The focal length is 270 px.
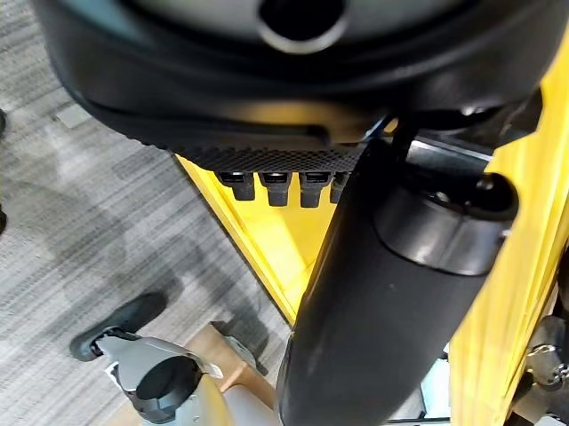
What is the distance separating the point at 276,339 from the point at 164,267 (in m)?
0.534

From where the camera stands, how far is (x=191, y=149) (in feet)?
0.241

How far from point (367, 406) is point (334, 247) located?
46mm

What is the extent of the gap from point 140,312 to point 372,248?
2.310ft

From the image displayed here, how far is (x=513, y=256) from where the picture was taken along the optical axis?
153mm

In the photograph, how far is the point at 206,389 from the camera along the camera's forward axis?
1.193ft

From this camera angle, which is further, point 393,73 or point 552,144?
point 552,144

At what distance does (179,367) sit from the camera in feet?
1.207

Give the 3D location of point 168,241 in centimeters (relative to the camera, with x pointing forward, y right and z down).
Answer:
(63.6, -30.4, 4.4)

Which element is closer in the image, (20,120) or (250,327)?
(20,120)

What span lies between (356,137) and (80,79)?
0.183 ft

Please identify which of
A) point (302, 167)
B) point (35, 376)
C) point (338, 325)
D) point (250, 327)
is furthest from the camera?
point (250, 327)

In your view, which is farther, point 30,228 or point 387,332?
point 30,228

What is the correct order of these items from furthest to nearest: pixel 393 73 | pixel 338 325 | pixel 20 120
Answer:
pixel 20 120 > pixel 338 325 > pixel 393 73

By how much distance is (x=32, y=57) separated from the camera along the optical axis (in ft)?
1.521

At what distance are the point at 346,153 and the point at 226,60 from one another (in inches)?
1.67

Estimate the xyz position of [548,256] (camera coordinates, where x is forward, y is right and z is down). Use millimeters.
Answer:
(150, 141, 18)

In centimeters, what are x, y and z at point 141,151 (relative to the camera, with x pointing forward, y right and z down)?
(57.5, -33.1, -15.4)

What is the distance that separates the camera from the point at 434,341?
0.063m

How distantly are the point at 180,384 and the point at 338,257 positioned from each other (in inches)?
15.06

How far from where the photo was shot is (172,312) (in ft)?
2.229

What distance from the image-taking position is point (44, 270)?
0.520 m

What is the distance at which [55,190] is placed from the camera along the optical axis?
0.509 meters
